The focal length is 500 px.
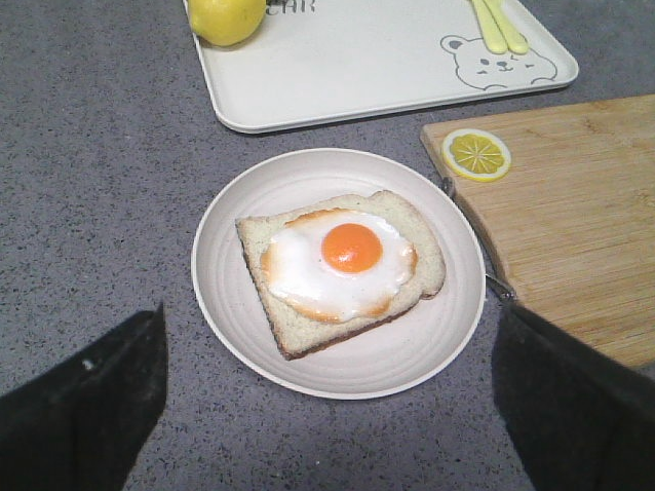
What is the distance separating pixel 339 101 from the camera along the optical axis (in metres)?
0.469

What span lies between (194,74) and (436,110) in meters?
0.232

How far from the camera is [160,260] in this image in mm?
356

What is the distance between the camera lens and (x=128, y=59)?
1.561 feet

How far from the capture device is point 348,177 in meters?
0.399

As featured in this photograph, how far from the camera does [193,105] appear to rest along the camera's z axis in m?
0.448

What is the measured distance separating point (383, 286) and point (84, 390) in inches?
10.61

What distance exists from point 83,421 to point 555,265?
1.172 ft

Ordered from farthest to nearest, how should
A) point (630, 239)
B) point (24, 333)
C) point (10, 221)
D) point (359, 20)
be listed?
point (359, 20) → point (630, 239) → point (10, 221) → point (24, 333)

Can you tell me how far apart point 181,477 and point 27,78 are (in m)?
0.373

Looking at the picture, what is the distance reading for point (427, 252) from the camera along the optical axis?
35.7 cm

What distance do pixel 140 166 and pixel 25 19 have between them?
24.3 centimetres

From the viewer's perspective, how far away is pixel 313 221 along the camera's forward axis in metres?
0.357

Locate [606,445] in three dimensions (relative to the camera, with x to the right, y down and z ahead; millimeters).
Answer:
(40, 29, 74)

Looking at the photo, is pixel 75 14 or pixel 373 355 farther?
pixel 75 14

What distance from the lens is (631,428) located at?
0.070m

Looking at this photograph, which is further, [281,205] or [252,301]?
[281,205]

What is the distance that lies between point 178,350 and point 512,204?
0.891 ft

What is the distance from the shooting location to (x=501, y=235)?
38.0cm

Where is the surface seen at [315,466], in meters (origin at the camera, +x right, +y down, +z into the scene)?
(-0.007, 0.124, 0.291)

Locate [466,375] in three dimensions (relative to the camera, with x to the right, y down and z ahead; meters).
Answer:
(0.089, 0.083, 0.329)

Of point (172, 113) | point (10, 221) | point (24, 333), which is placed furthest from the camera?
point (172, 113)

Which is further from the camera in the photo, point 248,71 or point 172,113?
point 248,71
